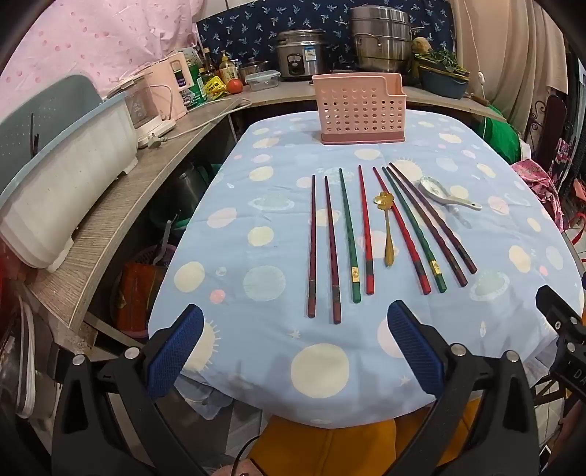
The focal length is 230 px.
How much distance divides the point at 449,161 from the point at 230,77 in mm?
1061

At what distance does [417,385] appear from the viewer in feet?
0.478

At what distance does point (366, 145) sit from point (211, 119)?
402 mm

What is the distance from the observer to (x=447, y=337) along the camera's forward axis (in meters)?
0.165

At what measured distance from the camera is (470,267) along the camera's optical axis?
203mm

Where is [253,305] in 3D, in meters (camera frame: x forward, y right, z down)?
(0.229, -0.043, 0.072)

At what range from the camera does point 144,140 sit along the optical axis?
47.4cm

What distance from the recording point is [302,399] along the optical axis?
6.37 inches

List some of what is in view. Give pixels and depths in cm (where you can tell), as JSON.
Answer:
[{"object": "white dish rack", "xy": [70, 175]}, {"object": "rice cooker", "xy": [300, 53], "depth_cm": 72.1}, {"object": "blue spotted tablecloth", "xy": [255, 256], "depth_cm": 27.2}, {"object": "wooden counter", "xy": [120, 205], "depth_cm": 30.0}, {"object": "gold flower-head spoon", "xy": [386, 227], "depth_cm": 26.8}, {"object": "pink perforated utensil holder", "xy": [361, 110], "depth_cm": 37.2}]

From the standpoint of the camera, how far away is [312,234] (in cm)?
27.9

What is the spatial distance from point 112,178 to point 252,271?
0.375 meters

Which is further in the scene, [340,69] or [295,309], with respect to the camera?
[340,69]

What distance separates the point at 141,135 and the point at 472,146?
34.88 inches

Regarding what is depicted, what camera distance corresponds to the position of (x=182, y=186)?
59.9 cm

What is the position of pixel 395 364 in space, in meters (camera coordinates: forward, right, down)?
(0.164, 0.091, 0.113)

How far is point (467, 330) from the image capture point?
0.531 feet

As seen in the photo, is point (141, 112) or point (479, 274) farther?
point (141, 112)

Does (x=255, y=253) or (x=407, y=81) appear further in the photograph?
(x=407, y=81)
